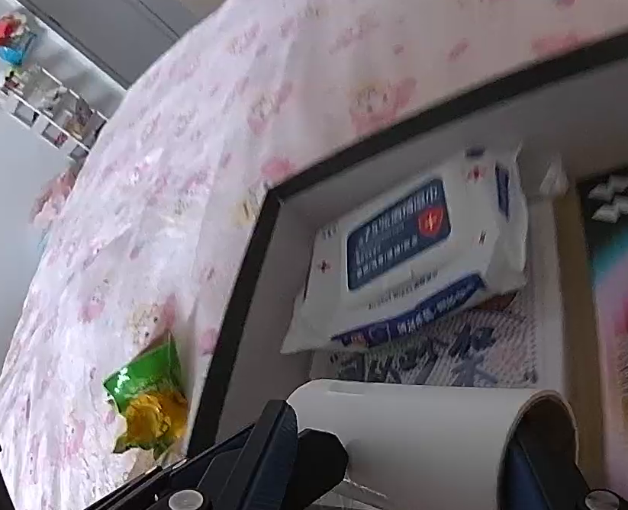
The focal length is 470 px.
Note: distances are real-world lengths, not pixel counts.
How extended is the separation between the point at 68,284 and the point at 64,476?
44.6cm

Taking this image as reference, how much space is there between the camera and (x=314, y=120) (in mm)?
522

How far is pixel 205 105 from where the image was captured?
32.31 inches

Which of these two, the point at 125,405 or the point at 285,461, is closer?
the point at 285,461

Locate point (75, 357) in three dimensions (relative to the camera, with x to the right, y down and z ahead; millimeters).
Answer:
(-359, 143, 625)

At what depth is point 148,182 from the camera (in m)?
0.817

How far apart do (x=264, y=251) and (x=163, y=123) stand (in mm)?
767

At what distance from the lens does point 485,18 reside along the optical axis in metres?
0.417

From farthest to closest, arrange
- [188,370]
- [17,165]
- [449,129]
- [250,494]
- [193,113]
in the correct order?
[17,165], [193,113], [188,370], [449,129], [250,494]

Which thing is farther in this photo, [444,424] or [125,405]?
[125,405]

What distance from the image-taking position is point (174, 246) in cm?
59.2

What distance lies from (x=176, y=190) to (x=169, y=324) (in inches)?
9.92

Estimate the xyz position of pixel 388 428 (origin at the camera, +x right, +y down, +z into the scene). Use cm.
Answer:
(1.9, 4.7, 11.9)

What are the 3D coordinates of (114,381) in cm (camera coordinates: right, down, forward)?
(-21.6, 12.8, 45.5)

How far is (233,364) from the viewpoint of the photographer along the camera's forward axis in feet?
0.869

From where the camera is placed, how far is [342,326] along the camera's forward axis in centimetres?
26.1

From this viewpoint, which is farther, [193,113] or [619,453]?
[193,113]

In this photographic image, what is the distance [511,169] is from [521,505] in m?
0.187

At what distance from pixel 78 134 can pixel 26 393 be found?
2136mm

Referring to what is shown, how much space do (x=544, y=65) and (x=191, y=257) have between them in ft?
1.440

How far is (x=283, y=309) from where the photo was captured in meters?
0.305

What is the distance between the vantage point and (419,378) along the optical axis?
0.767 feet

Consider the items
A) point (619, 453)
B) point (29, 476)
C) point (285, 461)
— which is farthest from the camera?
point (29, 476)
